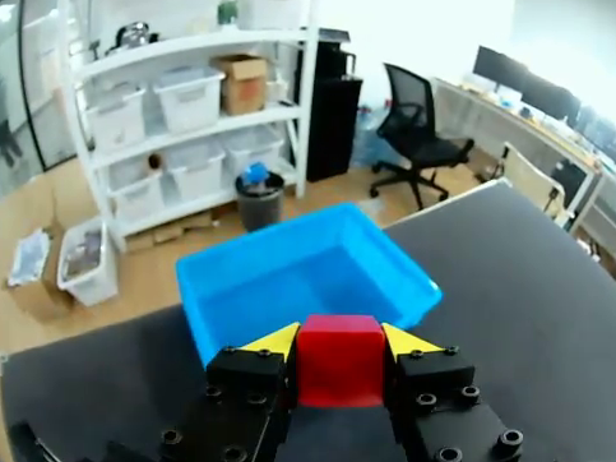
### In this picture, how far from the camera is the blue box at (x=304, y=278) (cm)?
33.8

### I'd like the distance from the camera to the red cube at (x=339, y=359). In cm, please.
9.4

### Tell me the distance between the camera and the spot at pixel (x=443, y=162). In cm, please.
131.4

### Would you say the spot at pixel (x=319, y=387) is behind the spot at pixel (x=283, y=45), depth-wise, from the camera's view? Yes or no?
No

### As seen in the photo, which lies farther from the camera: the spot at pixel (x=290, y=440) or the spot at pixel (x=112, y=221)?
spot at pixel (x=112, y=221)

